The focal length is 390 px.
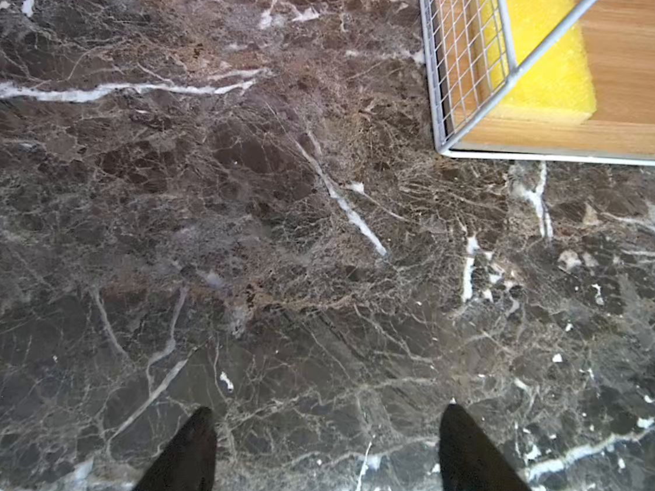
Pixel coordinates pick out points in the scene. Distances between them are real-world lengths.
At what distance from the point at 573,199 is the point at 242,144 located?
226mm

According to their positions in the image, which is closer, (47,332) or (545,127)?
(47,332)

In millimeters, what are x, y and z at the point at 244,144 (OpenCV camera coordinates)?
(-51, -59, 239)

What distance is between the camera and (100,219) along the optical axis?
0.709 feet

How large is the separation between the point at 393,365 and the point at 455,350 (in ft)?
0.127

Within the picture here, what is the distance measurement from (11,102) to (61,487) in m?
0.192

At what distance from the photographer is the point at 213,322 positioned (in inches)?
8.47

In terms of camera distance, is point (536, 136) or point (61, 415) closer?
point (61, 415)

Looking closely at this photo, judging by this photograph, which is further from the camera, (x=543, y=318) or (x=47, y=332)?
(x=543, y=318)

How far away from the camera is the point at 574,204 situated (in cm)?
26.9

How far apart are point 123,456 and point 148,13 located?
242mm

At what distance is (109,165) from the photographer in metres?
0.223

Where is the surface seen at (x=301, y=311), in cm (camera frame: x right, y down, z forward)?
(-1.5, 3.3, 22.3)

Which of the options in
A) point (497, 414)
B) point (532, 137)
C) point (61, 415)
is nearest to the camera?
point (61, 415)

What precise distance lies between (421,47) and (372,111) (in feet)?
0.221

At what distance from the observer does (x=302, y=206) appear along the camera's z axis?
0.775 ft

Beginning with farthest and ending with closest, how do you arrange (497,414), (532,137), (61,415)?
1. (532,137)
2. (497,414)
3. (61,415)

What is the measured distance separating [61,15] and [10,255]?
14.4 cm

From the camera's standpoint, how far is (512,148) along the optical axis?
255 millimetres

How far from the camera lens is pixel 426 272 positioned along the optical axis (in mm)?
241

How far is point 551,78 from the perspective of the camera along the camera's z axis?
0.246 metres

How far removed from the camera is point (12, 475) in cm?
18.9

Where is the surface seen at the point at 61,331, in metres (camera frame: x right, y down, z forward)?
(-0.133, 0.039, 0.203)
